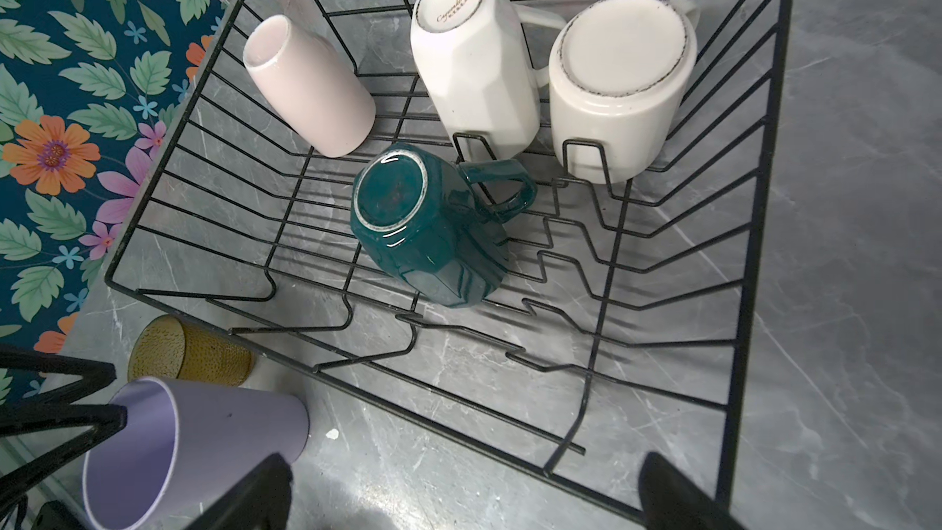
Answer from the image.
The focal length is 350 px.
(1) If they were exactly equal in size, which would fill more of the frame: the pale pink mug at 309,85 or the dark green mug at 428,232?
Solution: the dark green mug
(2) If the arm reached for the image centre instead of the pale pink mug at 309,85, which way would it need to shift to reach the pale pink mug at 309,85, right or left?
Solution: left
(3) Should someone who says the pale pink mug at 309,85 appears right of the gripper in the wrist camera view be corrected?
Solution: yes
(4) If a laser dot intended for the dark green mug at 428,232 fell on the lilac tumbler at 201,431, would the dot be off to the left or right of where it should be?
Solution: left
